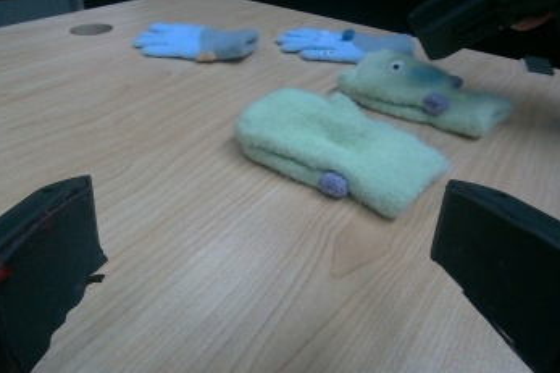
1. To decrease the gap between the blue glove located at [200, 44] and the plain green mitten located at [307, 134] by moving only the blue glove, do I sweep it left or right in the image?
right
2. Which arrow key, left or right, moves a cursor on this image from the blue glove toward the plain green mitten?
right
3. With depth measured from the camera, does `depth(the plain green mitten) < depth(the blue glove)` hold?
yes
